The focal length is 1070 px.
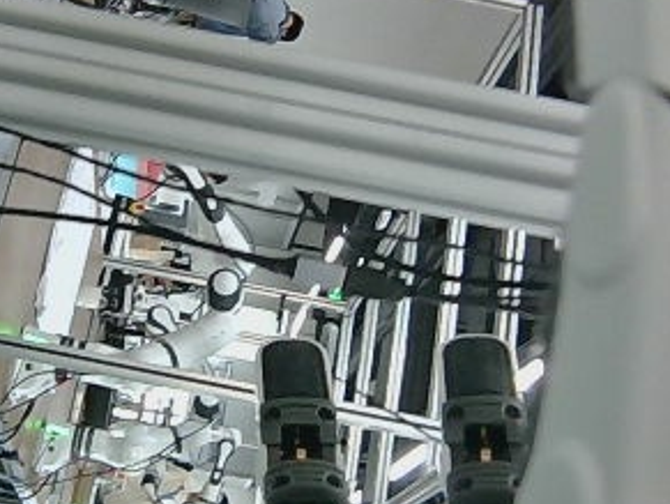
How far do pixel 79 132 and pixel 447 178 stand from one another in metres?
0.174

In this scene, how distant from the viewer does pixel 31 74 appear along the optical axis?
1.597 feet

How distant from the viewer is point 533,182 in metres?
0.515

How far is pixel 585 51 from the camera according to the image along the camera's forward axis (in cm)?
11.8

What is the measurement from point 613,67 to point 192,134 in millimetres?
395

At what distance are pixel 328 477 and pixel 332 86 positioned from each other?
30.5 cm

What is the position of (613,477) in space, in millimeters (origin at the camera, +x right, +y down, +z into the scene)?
(24, 20, 96)

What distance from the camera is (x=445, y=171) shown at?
0.510m

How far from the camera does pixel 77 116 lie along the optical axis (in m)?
0.489

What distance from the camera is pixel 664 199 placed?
0.331 feet

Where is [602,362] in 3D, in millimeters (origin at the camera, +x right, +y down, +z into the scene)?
(24, 10, 100)

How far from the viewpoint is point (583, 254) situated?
0.106 metres

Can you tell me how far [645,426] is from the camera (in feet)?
0.313

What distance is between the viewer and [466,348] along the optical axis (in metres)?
0.267

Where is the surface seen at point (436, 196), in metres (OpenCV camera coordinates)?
(0.047, -0.026, 0.513)
